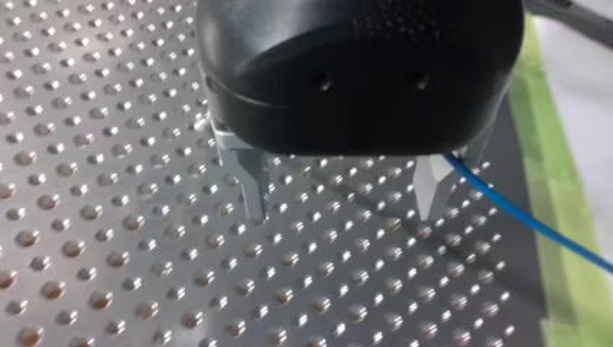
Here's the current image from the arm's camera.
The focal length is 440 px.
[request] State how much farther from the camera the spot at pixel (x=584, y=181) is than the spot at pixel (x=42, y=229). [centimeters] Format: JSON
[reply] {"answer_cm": 13.9}
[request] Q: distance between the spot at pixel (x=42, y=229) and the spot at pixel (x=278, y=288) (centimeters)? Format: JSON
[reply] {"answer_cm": 11.4}
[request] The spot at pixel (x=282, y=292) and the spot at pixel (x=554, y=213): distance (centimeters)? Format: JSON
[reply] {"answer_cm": 21.1}
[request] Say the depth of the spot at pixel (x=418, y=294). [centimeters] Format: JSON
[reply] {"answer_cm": 24.4}
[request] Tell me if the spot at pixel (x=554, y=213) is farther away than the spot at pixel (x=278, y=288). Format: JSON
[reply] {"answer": true}
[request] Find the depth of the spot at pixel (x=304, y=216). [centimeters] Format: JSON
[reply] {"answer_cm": 25.0}
